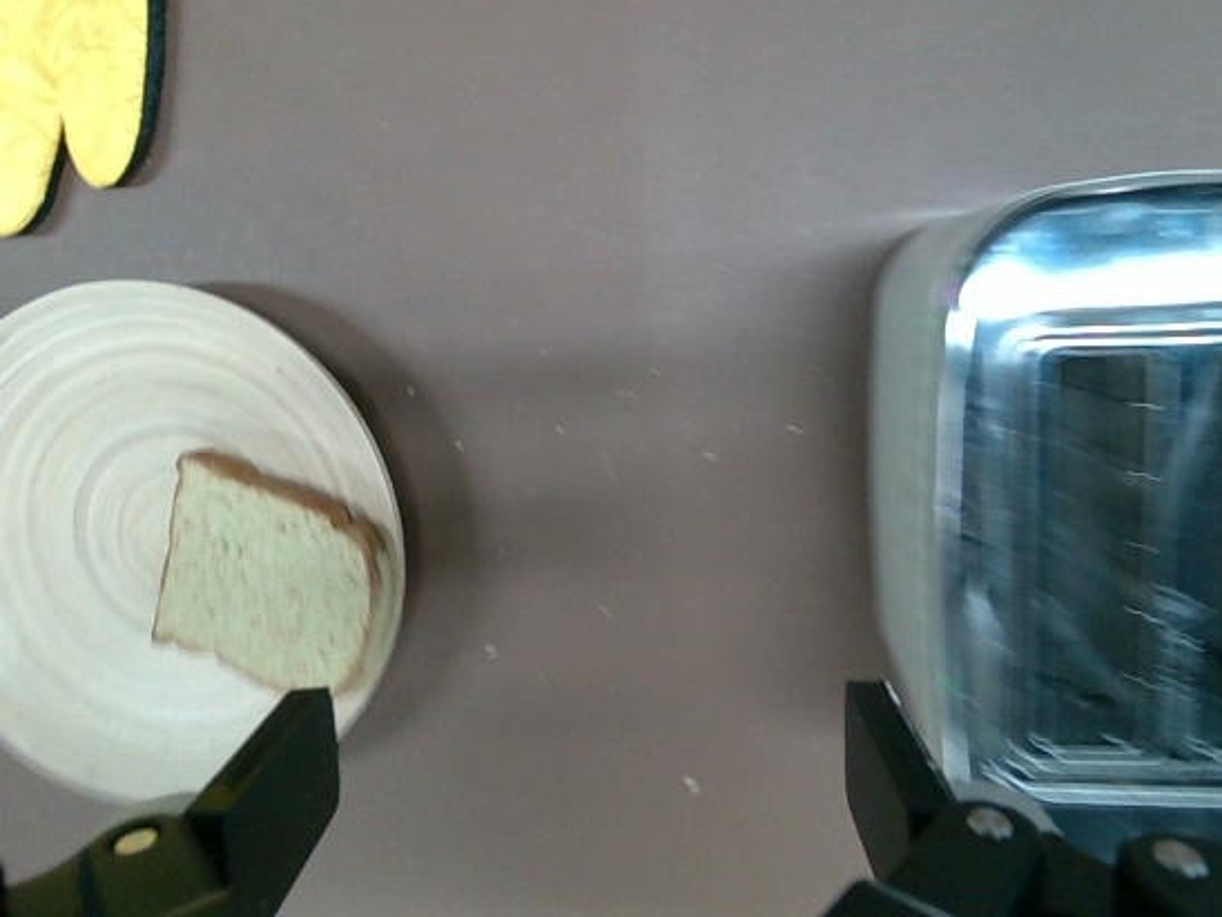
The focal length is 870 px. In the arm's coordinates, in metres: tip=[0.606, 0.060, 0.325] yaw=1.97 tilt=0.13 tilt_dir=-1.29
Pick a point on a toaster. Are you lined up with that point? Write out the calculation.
Toaster: pixel (1116, 364)
Where the gripper would land: (699, 434)
Error right in the image ~ 0.154 m
Error up in the image ~ 0.050 m
Image right, in the arm's axes = (cos(yaw), sin(yaw)) = (cos(1.97), sin(1.97)) = (-0.389, 0.921)
Image up, in the arm's axes = (-sin(yaw), cos(yaw)) = (-0.921, -0.389)
Move = error right * image right + error up * image up = 0.154 * (-0.389, 0.921) + 0.050 * (-0.921, -0.389) = (-0.106, 0.122) m
New position = tip + move = (0.606, 0.060) + (-0.106, 0.122) = (0.500, 0.182) m
Length of the move = sqrt((-0.106)**2 + 0.122**2) = 0.162 m
Lined up (within 0.02 m)? 0.162 >= 0.02, so no
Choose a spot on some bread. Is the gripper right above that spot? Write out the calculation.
Bread: pixel (273, 565)
Where the gripper would land: (699, 434)
Error right in the image ~ -0.240 m
Error up in the image ~ -0.071 m
Image right, in the arm's axes = (cos(yaw), sin(yaw)) = (cos(1.97), sin(1.97)) = (-0.389, 0.921)
Image up, in the arm's axes = (-sin(yaw), cos(yaw)) = (-0.921, -0.389)
Move = error right * image right + error up * image up = -0.240 * (-0.389, 0.921) + (-0.071) * (-0.921, -0.389) = (0.159, -0.193) m
New position = tip + move = (0.606, 0.060) + (0.159, -0.193) = (0.765, -0.133) m
Length of the move = sqrt(0.159**2 + (-0.193)**2) = 0.250 m
Lined up (within 0.02 m)? 0.250 >= 0.02, so no
